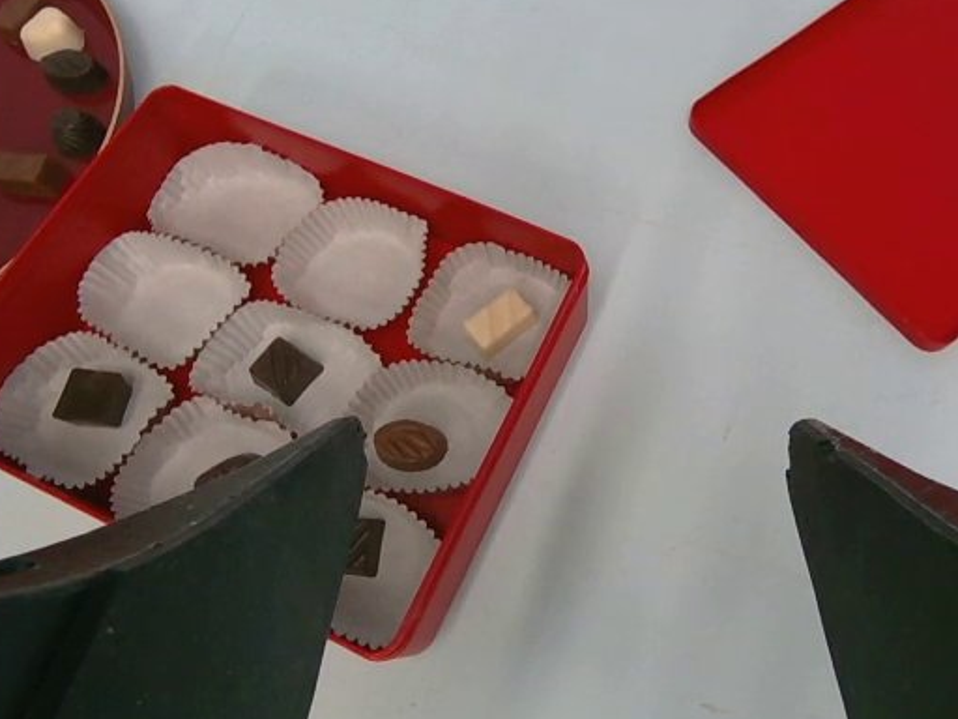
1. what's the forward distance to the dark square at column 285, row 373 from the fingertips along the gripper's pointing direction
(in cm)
Around 14.3 cm.
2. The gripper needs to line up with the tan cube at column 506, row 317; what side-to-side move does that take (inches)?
1.4 in left.
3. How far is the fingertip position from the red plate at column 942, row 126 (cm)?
Around 39.4 cm.
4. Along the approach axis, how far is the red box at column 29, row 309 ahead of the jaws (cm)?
Around 15.7 cm.
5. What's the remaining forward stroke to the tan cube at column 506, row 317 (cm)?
Around 17.0 cm.
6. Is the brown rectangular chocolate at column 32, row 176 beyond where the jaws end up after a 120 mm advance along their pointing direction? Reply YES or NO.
YES.
